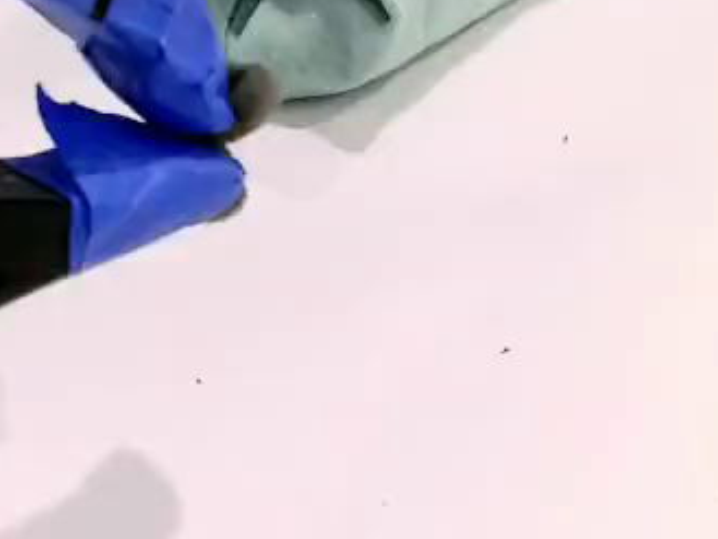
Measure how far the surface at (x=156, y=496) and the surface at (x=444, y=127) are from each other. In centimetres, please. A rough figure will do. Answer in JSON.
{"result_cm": 12}
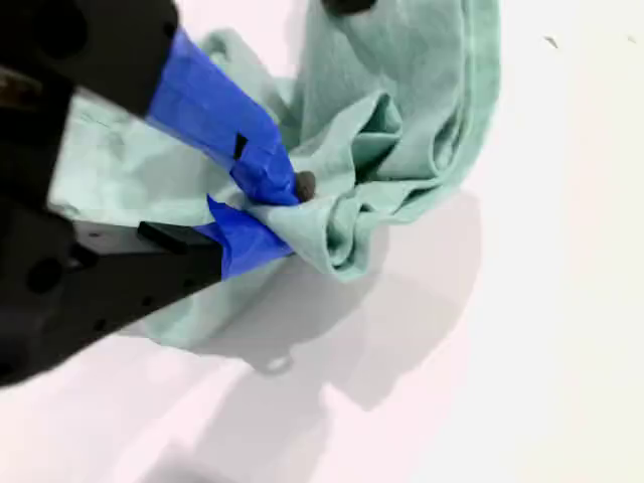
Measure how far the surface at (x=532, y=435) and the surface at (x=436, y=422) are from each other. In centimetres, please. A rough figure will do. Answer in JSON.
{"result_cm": 3}
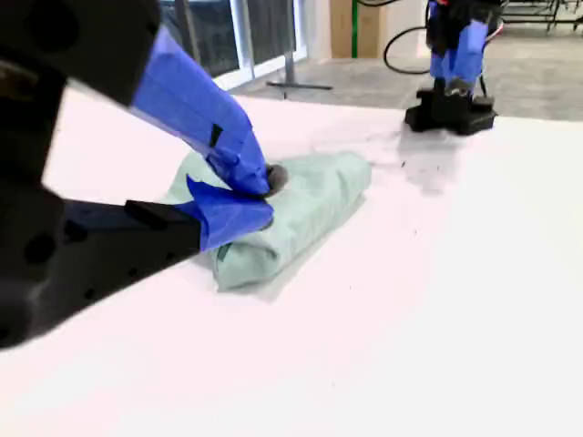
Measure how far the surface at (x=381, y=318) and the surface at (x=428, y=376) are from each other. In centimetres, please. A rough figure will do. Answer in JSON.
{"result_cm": 4}
